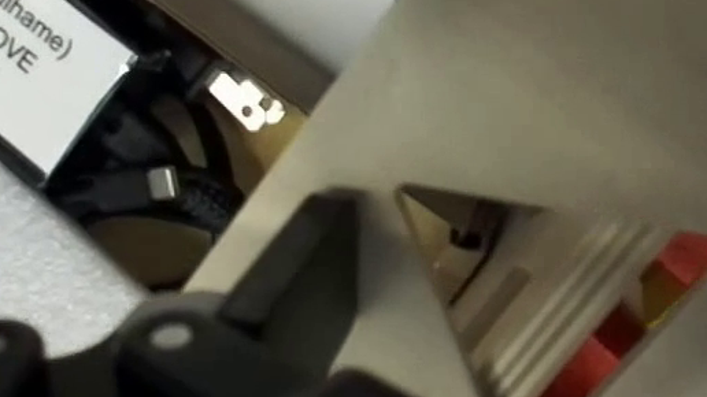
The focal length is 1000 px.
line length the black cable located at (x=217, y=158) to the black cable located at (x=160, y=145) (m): 0.017
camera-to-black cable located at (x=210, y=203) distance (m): 0.266
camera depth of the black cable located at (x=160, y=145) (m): 0.265
